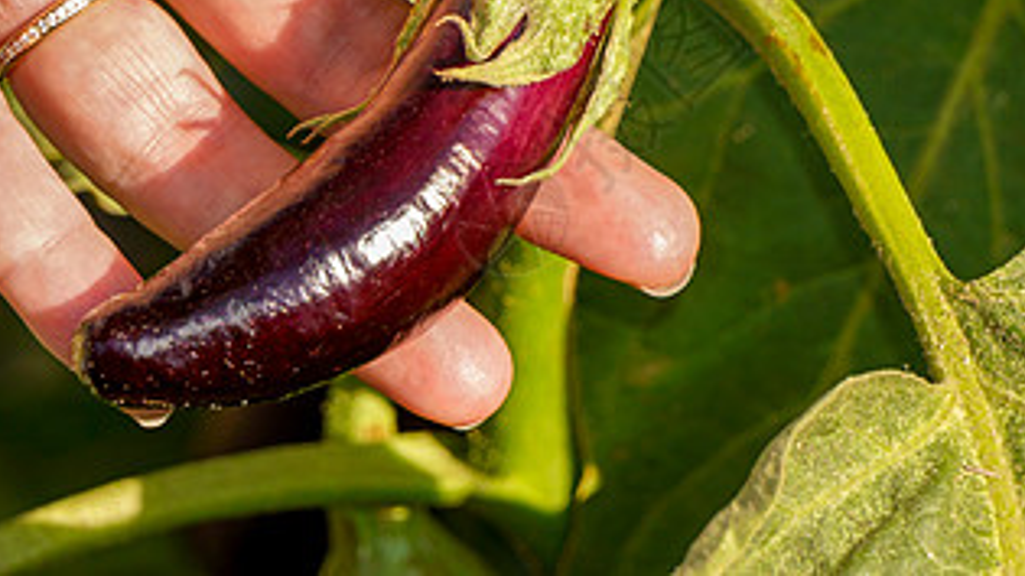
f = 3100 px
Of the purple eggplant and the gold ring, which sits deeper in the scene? The gold ring.
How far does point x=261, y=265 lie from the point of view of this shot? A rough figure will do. 33 centimeters.
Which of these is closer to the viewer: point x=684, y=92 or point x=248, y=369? Point x=248, y=369.
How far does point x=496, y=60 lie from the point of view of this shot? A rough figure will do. 33 centimeters.
